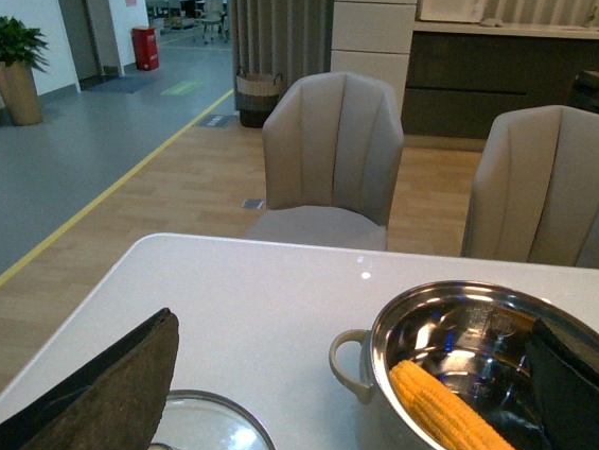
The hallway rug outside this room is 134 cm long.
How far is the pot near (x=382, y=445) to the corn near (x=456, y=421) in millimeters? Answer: It's about 68 millimetres.
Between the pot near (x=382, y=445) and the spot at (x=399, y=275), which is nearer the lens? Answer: Going with the pot near (x=382, y=445).
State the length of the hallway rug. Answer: 134 cm
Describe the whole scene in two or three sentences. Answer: A white table holds a metal pot with an ear of corn inside and a round glass lid lying nearby, with dark gripper fingers at the lower edges of the view. Two light upholstered chairs stand behind the table on a wood-look floor. Further back are cabinets, a curtain, a potted plant and a grey-blue walkway edged with a yellow line.
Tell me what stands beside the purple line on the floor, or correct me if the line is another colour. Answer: The floor line is yellow, not purple.
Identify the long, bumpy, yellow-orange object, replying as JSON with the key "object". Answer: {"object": "corn"}
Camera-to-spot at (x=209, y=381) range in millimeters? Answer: Roughly 533 millimetres.
